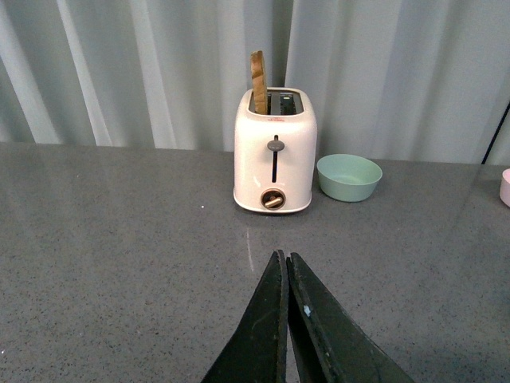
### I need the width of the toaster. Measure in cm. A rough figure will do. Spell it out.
Twelve centimetres

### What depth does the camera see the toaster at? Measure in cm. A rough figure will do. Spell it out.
Forty-five centimetres

